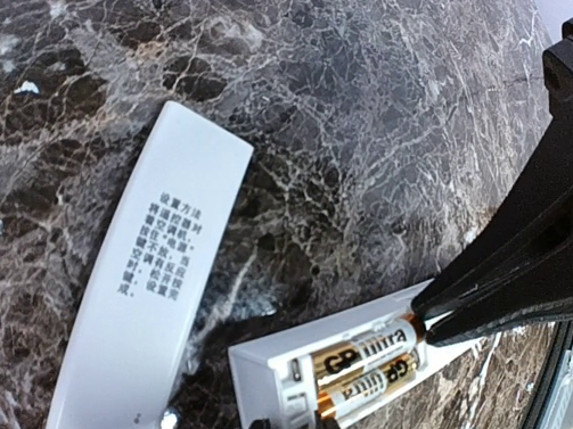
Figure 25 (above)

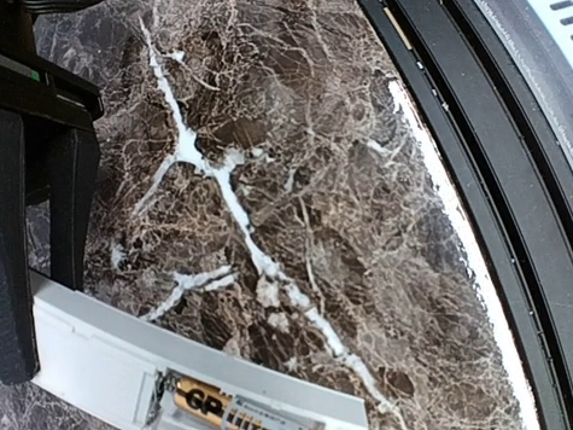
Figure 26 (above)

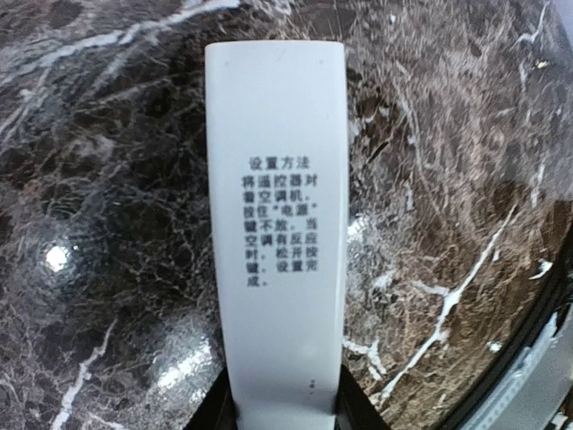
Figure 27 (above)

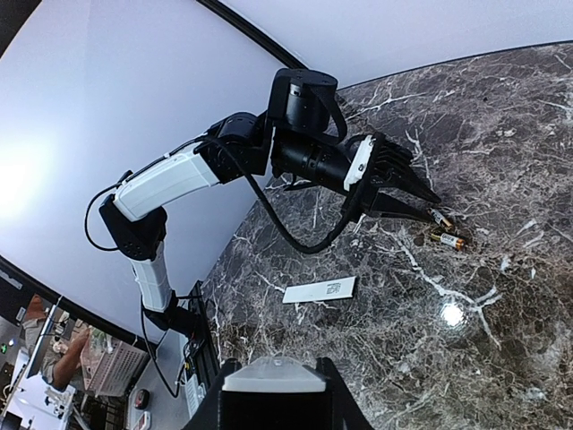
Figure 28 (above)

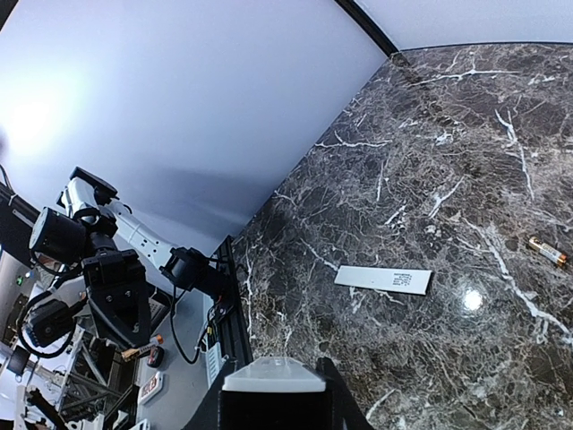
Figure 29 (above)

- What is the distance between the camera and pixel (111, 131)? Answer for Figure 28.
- About 753 millimetres.
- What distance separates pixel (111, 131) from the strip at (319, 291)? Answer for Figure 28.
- About 707 millimetres.
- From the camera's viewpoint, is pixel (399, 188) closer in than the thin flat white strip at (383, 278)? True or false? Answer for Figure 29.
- False.
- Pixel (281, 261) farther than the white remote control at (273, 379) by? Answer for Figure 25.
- About 32 millimetres.
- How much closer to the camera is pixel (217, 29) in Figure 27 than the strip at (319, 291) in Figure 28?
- 310 millimetres.
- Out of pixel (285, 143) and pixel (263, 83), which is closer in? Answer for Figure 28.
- Pixel (285, 143).
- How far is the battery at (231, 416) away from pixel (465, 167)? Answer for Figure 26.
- About 145 millimetres.
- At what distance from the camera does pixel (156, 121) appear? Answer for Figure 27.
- About 113 millimetres.
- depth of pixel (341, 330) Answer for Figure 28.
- About 354 millimetres.
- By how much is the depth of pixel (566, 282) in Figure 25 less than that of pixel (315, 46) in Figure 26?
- 126 millimetres.
